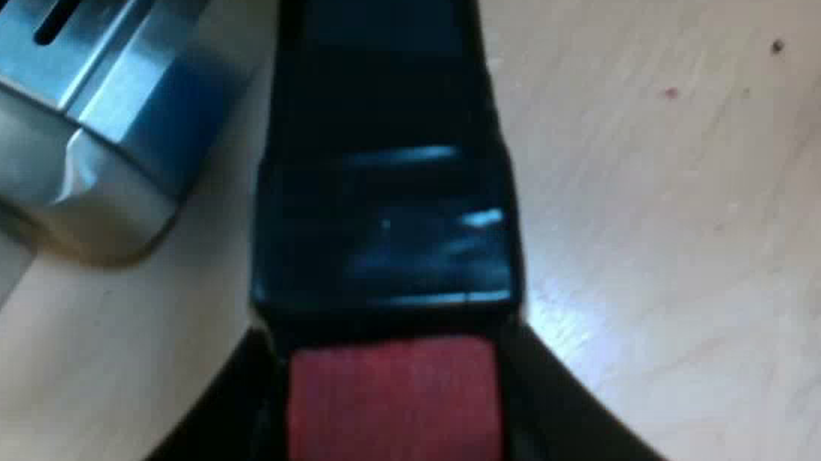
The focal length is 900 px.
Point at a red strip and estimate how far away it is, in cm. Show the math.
Position in the image: (394, 424)
Edge pixels: (287, 422), (501, 422)
Apparent span = 501 − 287 = 214 px
Actual span ≈ 2.0 cm
Depth = focal length × actual span ÷ apparent span = 900 × 2.0 ÷ 214 = 8.4 cm
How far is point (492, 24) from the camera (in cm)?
28.9
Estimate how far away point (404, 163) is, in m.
0.09
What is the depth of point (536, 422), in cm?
8.4
